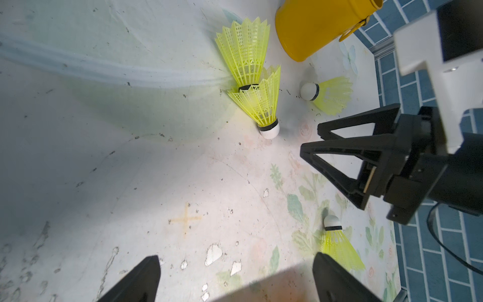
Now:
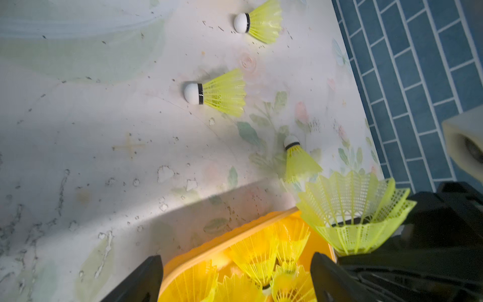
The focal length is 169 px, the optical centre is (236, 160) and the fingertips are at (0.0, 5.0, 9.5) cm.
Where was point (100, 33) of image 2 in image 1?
[183, 86]
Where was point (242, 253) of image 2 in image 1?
out of view
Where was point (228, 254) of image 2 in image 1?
out of view
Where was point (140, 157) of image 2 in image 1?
[193, 232]
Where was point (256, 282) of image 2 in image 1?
out of view
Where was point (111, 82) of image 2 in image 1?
[182, 142]
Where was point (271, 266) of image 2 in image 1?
out of view
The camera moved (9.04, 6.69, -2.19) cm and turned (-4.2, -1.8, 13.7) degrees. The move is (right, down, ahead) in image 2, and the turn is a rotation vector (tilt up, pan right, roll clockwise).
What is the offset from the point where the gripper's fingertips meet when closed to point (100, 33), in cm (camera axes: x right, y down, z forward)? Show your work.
In image 1: (183, 86)
Lens distortion: small
With the camera's turn undone = (183, 86) rotated by (4.2, 1.8, -13.7) degrees = (169, 86)
Disparity in x = 169 − 100 = 69 px
Pixels from centre = 169 − 236 = -67 px
Depth = (focal length × move right − pixels from centre × move ahead) / disparity = (169 × 9.04 − (-67) × (-2.19)) / 69 = (1527.76 − 146.73) / 69 = 1381.03 / 69 = 20.0 cm
Right of the camera ≈ -16.0 cm
Down from the camera ≈ -14.1 cm
Offset = (right, down, depth) − fingertips = (-16.0, -14.1, 20.0) − (0.0, 5.0, 9.5) = (-16.0, -19.1, 10.5) cm
Between the fingers? no
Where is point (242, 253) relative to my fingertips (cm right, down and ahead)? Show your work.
In image 1: out of view, so can't triangulate
Depth by eye ≈ 21.8 cm
Right of the camera ≈ 0.8 cm
Down from the camera ≈ 11.1 cm
Offset = (right, down, depth) − fingertips = (0.8, 11.1, 21.8) − (0.0, 5.0, 9.5) = (0.8, 6.1, 12.3) cm
Between the fingers? no
